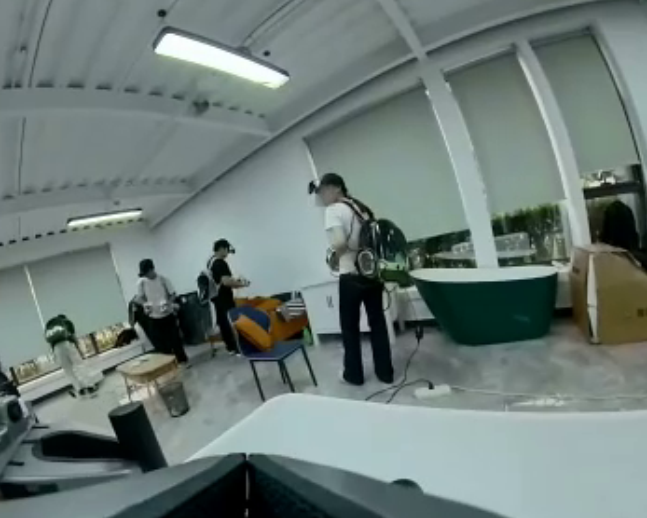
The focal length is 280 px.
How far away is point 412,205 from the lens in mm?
3039

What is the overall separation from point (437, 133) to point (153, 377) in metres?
3.58

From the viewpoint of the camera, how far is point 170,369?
2.21 meters

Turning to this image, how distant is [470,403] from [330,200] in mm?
1535

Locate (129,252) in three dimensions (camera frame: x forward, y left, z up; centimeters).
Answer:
(398.0, 315.6, 22.0)

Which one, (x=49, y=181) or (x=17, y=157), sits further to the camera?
(x=49, y=181)

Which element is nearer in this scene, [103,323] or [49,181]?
[49,181]

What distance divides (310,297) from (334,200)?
1.39 metres

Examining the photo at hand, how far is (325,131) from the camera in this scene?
3311 millimetres

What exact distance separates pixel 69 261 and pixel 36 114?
3179mm

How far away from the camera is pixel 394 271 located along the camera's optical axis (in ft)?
5.72

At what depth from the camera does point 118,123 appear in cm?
210.2

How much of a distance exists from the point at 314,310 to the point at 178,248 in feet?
9.84

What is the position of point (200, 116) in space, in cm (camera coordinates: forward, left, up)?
(239.3, 106.6, 137.4)

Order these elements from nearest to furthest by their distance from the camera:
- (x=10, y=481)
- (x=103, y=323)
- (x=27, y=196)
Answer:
(x=10, y=481) < (x=27, y=196) < (x=103, y=323)

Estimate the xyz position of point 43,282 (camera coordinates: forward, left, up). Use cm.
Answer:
(298.0, 418.9, -16.0)

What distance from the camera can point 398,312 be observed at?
9.854ft

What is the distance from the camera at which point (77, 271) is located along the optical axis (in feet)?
11.25

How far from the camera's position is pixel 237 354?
3.34 m

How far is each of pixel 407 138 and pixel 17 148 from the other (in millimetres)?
3648

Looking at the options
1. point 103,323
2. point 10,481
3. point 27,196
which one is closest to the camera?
point 10,481

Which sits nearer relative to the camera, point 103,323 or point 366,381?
point 366,381

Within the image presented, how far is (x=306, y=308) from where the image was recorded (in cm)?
312.8
